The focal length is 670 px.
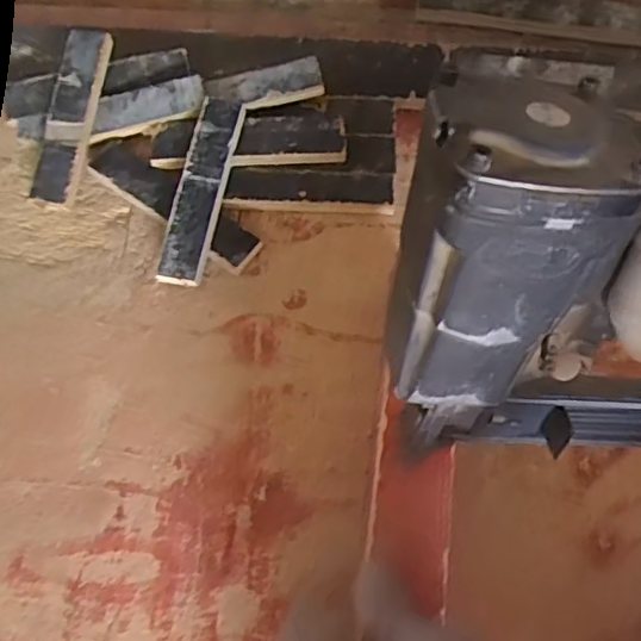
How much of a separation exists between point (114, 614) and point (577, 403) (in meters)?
0.320

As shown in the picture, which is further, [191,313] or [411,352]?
[191,313]

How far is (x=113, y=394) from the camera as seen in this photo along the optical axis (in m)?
0.493

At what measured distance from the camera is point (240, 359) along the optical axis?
50.7cm

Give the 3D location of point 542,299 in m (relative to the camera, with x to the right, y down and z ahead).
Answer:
(0.090, -0.008, 0.269)

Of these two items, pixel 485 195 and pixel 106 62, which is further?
pixel 106 62

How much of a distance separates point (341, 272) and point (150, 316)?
0.156 m

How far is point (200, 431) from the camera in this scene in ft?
1.590

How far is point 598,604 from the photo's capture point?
456mm

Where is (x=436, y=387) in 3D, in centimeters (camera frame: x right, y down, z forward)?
(5.5, 3.2, 31.7)

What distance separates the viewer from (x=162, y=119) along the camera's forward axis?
1.845 ft

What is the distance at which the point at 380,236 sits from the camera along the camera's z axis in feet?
1.849

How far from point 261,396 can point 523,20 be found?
457 mm

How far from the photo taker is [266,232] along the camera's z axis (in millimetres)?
556

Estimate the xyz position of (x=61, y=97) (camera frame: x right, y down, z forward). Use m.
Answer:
(-0.217, -0.187, 0.560)

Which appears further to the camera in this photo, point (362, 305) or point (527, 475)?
point (362, 305)

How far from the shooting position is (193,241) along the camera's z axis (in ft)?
1.710

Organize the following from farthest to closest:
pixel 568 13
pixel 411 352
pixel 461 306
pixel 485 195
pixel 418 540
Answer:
pixel 568 13
pixel 418 540
pixel 411 352
pixel 461 306
pixel 485 195

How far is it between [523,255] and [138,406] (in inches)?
13.06

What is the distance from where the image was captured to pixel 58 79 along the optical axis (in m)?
0.560

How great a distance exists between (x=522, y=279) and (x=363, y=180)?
332 mm

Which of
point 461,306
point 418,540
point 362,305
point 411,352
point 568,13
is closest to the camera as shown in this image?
point 461,306

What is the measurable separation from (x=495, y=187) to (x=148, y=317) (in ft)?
1.157
